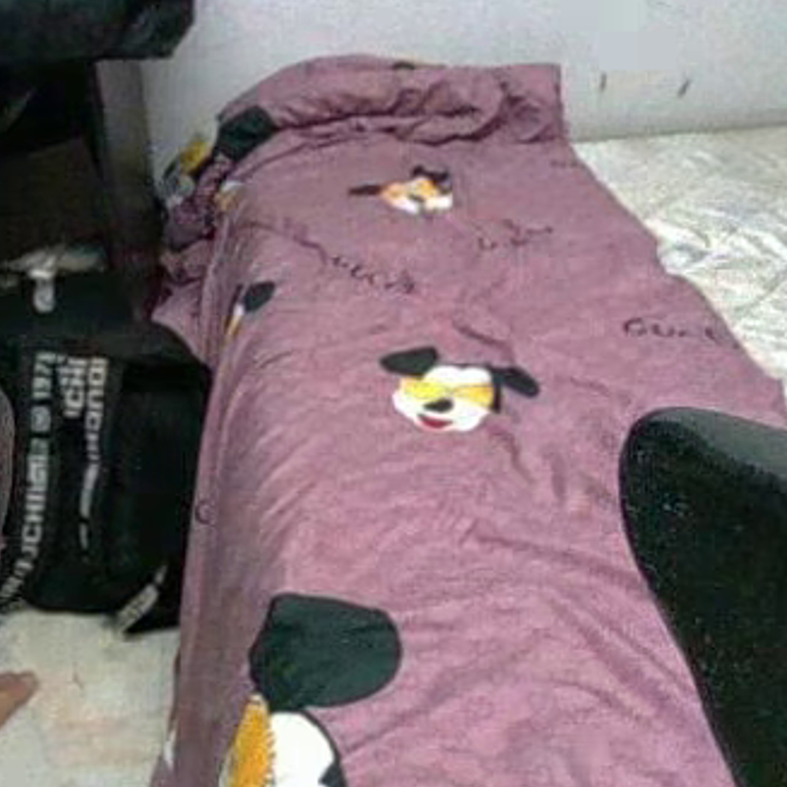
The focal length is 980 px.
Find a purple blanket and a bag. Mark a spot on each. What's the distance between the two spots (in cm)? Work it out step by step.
Purple blanket: at (441, 749), depth ≈ 50.9 cm
Bag: at (111, 403), depth ≈ 112.5 cm
Offset across the image ≈ 30.9 cm
Depth offset = 112.5 - 50.9 = 61.6 cm
Total distance = √(offset across the image² + depth offset²) = √(30.9² + 61.6²) = 68.9 cm
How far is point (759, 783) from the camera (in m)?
0.080
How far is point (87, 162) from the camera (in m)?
1.084
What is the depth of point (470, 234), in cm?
109.4
